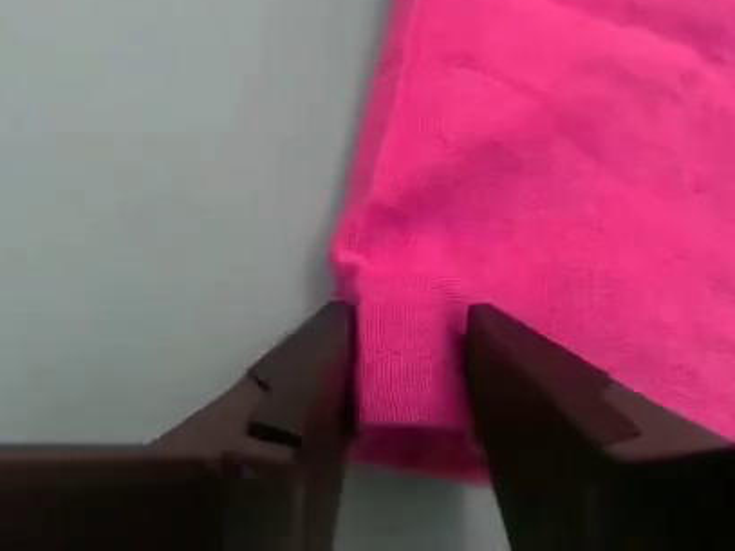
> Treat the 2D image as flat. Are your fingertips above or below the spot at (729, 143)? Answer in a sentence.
The fingertips appear below the spot at (729, 143) in the 2D image.
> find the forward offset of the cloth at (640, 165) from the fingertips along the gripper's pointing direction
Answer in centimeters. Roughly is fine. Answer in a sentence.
The gripper's remaining advance to be level with the cloth at (640, 165) is 4 cm.
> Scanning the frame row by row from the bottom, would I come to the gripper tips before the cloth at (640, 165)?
Yes.
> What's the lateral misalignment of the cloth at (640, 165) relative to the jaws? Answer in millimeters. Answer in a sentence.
Taken left-right from the claw, the cloth at (640, 165) is located 59 mm to the right.
